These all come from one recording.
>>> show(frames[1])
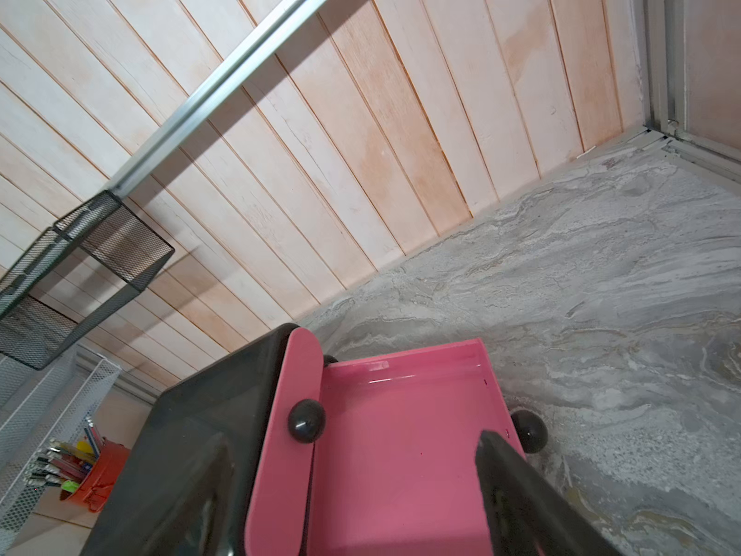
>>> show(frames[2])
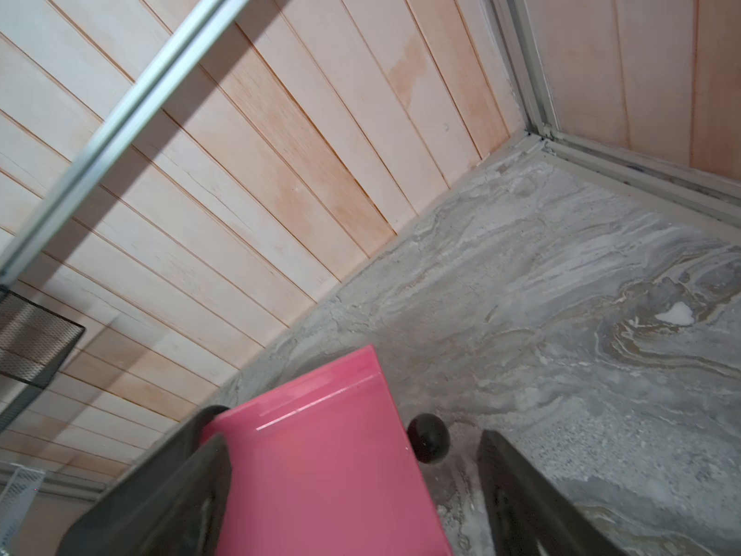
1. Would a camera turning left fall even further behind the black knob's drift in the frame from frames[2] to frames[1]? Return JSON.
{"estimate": "no"}
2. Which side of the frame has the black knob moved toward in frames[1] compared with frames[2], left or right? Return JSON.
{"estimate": "left"}
